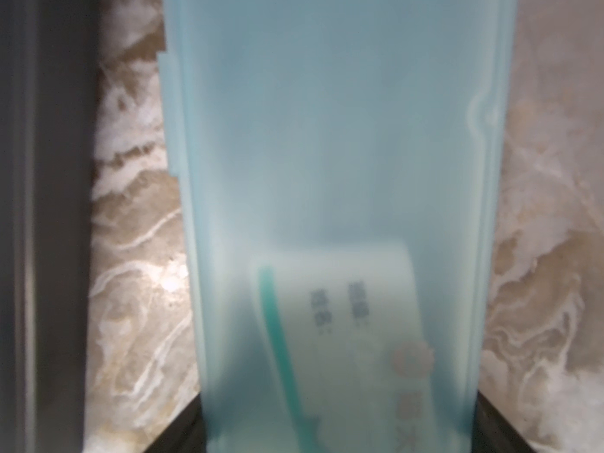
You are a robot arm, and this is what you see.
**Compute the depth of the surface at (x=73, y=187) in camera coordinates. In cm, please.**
Estimated at 8.5 centimetres.

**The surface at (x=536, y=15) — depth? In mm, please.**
70 millimetres, roughly.

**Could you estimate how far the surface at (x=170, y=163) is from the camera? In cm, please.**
Approximately 8.7 centimetres.

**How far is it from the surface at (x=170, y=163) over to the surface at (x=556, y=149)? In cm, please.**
~10.8 centimetres

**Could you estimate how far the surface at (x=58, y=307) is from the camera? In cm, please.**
Around 8.8 centimetres.

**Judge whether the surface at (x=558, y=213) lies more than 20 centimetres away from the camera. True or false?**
false

